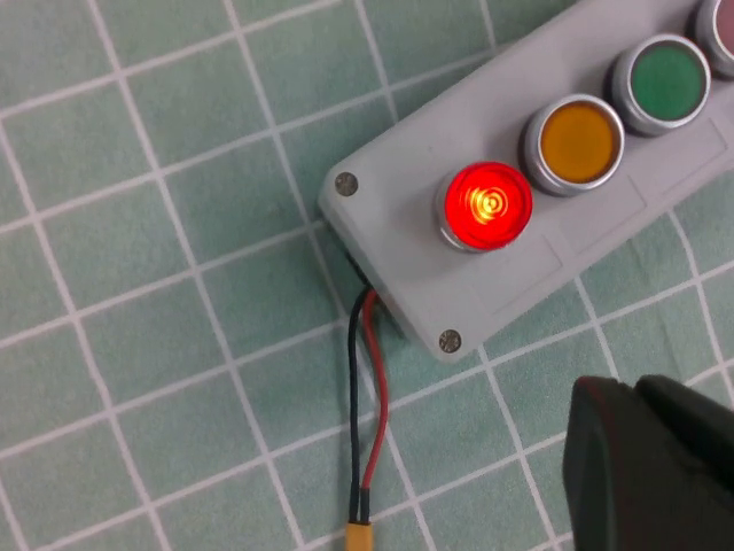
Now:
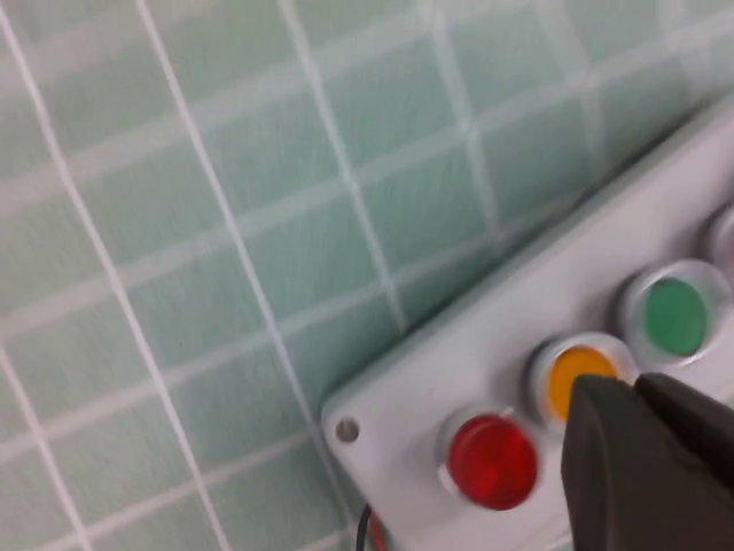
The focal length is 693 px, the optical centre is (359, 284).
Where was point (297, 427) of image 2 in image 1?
[293, 223]
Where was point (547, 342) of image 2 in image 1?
[543, 107]
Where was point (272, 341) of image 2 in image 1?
[269, 138]
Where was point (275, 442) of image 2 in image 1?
[269, 238]
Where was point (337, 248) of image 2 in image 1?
[337, 49]
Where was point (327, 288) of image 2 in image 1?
[325, 89]
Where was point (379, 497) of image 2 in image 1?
[375, 249]
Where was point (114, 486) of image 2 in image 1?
[110, 270]
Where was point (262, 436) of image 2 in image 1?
[256, 232]
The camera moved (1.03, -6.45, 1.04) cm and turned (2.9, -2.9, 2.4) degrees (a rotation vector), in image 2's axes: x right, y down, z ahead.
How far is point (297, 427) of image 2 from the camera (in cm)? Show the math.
In image 1: (293, 223)
Lens distortion: small
Without the rotation = (293, 223) rotated by (-2.9, 2.9, -2.4) degrees = (327, 260)
Shift in y = 260 - 427 = -167 px
Pixels from centre = 260 - 284 = -24 px
Depth = (focal length * move down - pixels from centre * move ahead) / shift = (693 * (-6.45) - (-24) * 1.04) / (-167) = (-4469.85 - (-24.96)) / (-167) = -4444.89 / (-167) = 26.6 cm
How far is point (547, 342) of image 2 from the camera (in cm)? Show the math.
In image 1: (543, 107)
Lens distortion: small
Without the rotation = (543, 107) rotated by (-2.9, 2.9, -2.4) degrees = (572, 133)
Shift in y = 133 - 342 = -209 px
Pixels from centre = 133 - 284 = -151 px
Depth = (focal length * move down - pixels from centre * move ahead) / shift = (693 * (-6.45) - (-151) * 1.04) / (-209) = (-4469.85 - (-157.04)) / (-209) = -4312.81 / (-209) = 20.6 cm
